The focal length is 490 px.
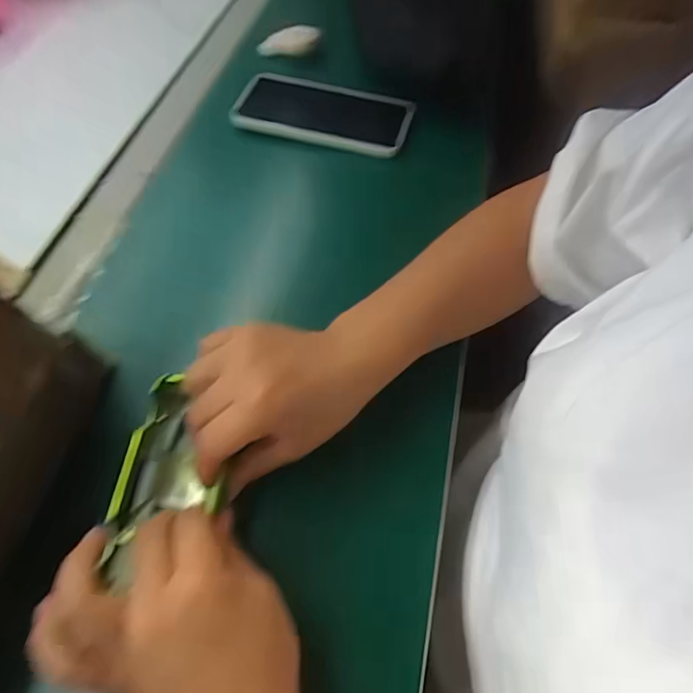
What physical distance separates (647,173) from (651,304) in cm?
7.1

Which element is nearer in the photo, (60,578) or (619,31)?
(60,578)

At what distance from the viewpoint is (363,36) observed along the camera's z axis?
687 millimetres

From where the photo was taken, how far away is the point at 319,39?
556 millimetres

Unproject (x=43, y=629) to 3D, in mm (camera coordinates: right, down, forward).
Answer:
(-130, 122, 213)

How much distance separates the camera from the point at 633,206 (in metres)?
0.246

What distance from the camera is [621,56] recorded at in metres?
0.629

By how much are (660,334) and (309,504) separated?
21.8cm

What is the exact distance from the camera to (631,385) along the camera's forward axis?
19.6 centimetres

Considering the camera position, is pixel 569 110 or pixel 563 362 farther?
pixel 569 110

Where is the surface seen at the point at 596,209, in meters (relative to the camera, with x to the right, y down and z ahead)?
(0.136, -0.075, 0.269)

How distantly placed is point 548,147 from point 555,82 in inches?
3.57

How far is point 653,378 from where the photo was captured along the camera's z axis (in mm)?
190

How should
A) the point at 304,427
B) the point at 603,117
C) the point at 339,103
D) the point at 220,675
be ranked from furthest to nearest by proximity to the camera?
the point at 339,103 > the point at 603,117 > the point at 304,427 > the point at 220,675

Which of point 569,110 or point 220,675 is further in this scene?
point 569,110

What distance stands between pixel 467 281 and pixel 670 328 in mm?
156

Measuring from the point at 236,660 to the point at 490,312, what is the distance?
0.262 m

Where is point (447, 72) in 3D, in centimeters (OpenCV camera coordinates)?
(17.8, -48.0, 86.6)

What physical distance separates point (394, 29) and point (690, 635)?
0.742 metres

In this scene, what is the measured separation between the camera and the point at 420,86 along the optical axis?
0.898m

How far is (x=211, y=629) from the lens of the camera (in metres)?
0.218

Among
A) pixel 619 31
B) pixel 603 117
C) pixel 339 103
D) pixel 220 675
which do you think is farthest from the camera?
pixel 619 31

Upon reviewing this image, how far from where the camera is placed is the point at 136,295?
1.982ft
